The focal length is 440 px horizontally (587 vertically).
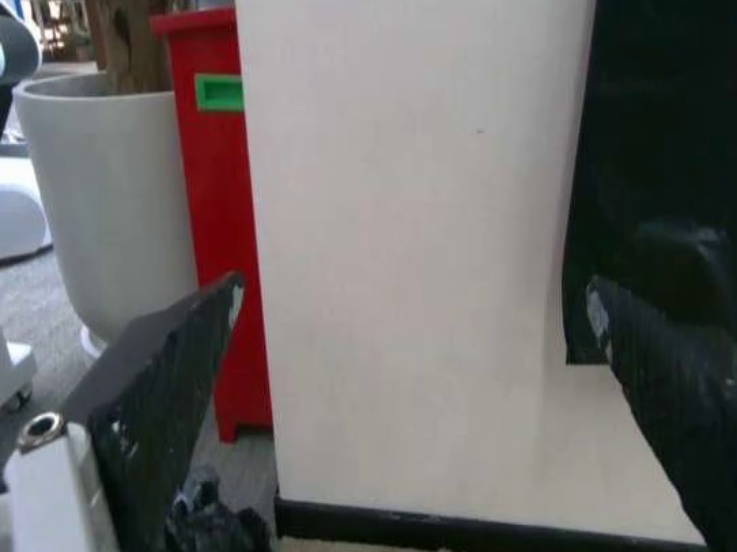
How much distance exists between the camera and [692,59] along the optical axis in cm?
40.3

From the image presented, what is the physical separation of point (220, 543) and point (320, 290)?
0.964 feet

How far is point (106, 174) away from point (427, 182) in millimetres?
572

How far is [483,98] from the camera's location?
48.5 cm

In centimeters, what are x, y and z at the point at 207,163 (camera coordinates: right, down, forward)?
(-25.4, -13.3, 70.1)

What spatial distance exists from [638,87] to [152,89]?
81.6 cm

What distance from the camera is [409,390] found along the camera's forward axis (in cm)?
61.3

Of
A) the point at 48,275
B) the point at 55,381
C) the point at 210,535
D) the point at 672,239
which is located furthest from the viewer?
the point at 48,275

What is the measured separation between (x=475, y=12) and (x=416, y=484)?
0.492 meters

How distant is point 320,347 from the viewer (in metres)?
0.613

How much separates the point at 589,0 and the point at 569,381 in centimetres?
34.6

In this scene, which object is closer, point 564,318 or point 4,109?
point 564,318

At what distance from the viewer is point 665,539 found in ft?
2.073

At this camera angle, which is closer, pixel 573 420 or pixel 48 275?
pixel 573 420

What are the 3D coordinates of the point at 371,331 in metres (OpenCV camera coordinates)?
(0.006, 0.056, 0.593)

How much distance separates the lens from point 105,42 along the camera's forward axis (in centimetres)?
85.9

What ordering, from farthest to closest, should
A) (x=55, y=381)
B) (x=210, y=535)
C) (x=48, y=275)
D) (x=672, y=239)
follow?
(x=48, y=275) → (x=55, y=381) → (x=210, y=535) → (x=672, y=239)

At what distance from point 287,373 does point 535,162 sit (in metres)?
0.392

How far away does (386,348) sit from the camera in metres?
0.598

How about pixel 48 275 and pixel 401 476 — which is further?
pixel 48 275

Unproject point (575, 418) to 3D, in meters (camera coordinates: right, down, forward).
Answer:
(0.286, 0.147, 0.591)

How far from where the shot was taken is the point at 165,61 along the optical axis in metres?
0.851

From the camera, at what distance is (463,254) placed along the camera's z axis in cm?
54.4
